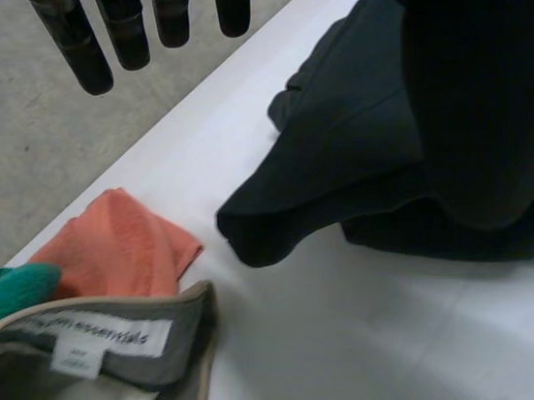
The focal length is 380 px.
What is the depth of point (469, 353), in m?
0.133
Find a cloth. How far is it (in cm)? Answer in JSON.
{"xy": [118, 250], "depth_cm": 28.1}
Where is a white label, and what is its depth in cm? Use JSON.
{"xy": [97, 331], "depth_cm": 16.0}
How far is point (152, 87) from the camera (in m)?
0.624
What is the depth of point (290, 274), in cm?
20.7
